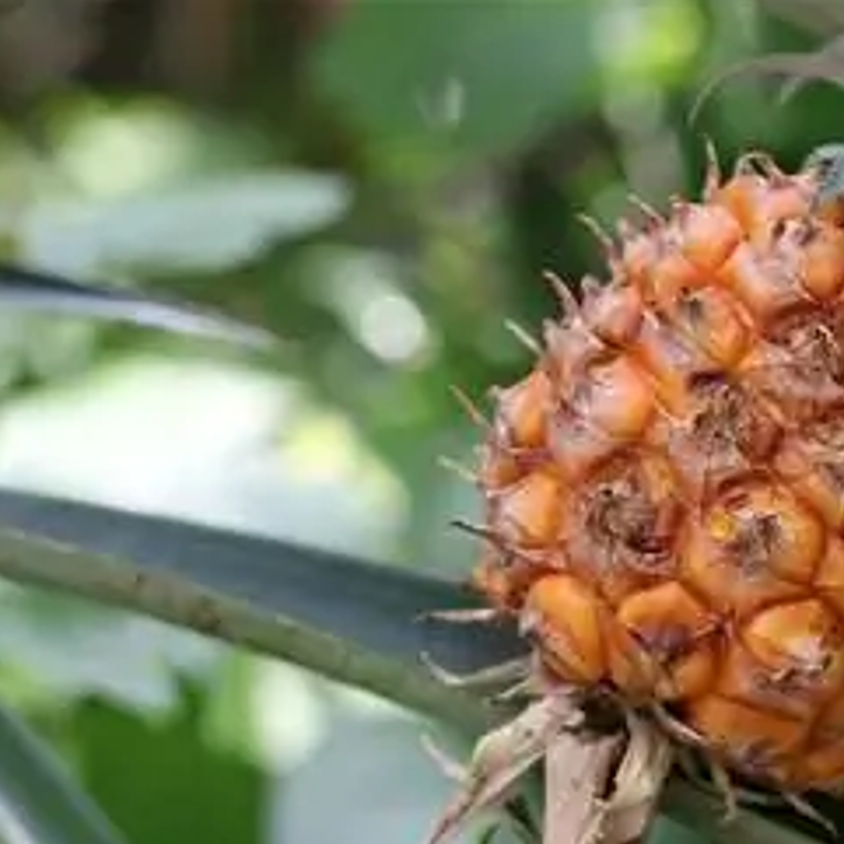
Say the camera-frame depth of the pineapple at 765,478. 676 mm
